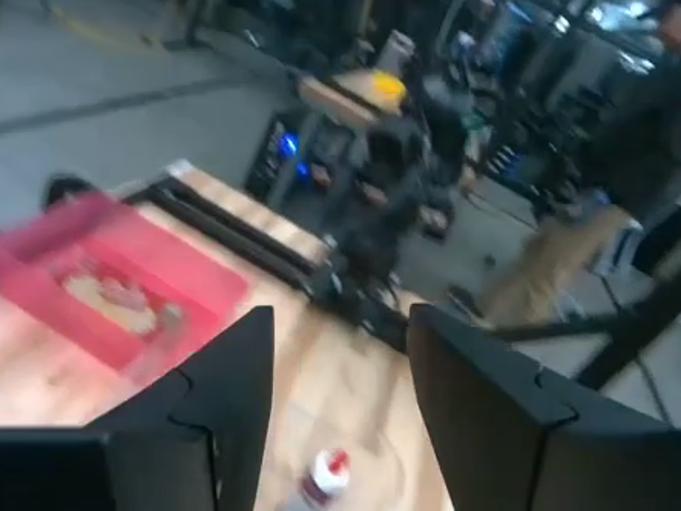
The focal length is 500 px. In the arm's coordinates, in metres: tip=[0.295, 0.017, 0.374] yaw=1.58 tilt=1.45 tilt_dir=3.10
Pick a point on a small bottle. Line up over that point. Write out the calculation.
Small bottle: pixel (324, 481)
Spot straight below the gripper: below the image
Offset right in the image ~ 0.135 m
Offset up in the image ~ 0.191 m
Image right, in the arm's axes = (cos(yaw), sin(yaw)) = (cos(1.58), sin(1.58)) = (-0.009, 1.000)
Image up, in the arm's axes = (-sin(yaw), cos(yaw)) = (-1.000, -0.009)
Move = offset right * image right + offset up * image up = 0.135 * (-0.009, 1.000) + 0.191 * (-1.000, -0.009) = (-0.192, 0.133) m
Goal = tip + move = (0.295, 0.017) + (-0.192, 0.133) = (0.103, 0.150) m
Distance to move = sqrt((-0.192)**2 + 0.133**2) = 0.234 m
Already lined up (within 0.02 m)? 0.234 >= 0.02, so no
